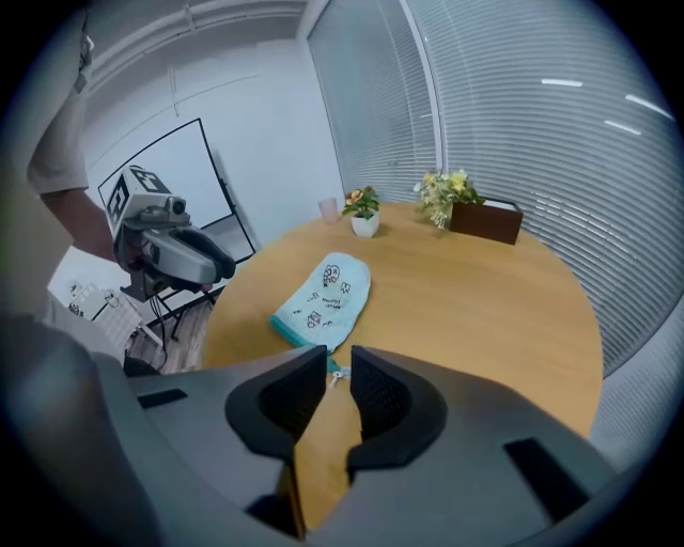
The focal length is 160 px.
The scene depth at pixel [373, 338] is 0.234 m.
The scene depth at pixel [372, 290] is 0.317 m.
The scene depth at pixel [286, 348] is 0.239 m.
The scene depth at pixel [216, 326] is 0.304 m.
The scene depth at pixel [289, 217] is 1.705 m.
The scene depth at pixel [326, 219] is 0.685 m.
Seen from the camera, pixel [386, 387] lies at a depth of 0.071 m.
distance from pixel [289, 217] to pixel [216, 326] is roughly 1.607 m
